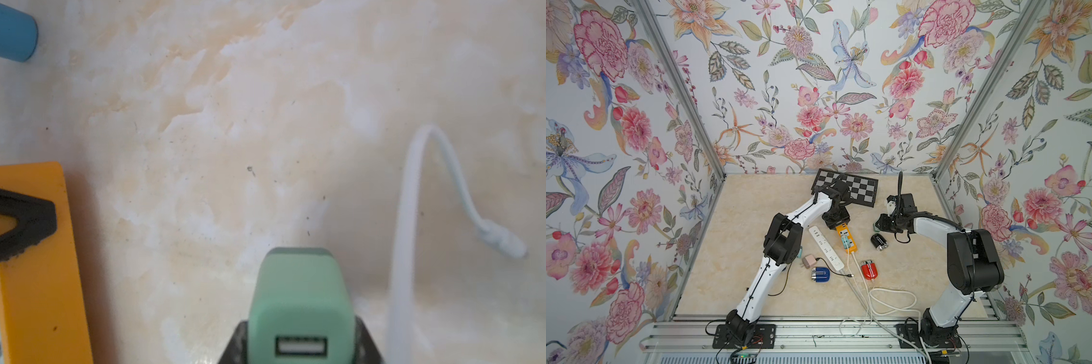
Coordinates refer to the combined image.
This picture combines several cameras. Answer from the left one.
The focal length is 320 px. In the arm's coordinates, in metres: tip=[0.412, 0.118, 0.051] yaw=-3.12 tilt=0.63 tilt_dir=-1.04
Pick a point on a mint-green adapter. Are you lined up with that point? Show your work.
Mint-green adapter: at (298, 291)
Going straight down, the gripper lands at: (299, 342)
Error right in the image ~ 0.005 m
Error up in the image ~ 0.019 m
Image right, in the arm's axes = (cos(yaw), sin(yaw)) = (cos(-3.12), sin(-3.12)) = (-1.000, -0.022)
Image up, in the arm's axes = (-sin(yaw), cos(yaw)) = (0.022, -1.000)
Move = error right * image right + error up * image up = 0.005 * (-1.000, -0.022) + 0.019 * (0.022, -1.000) = (-0.005, -0.019) m
New position = tip + move = (0.412, 0.118) + (-0.005, -0.019) = (0.407, 0.099) m
Length of the move = sqrt((-0.005)**2 + (-0.019)**2) = 0.01965 m
Lined up (within 0.02 m)? 0.01965 < 0.02, so yes
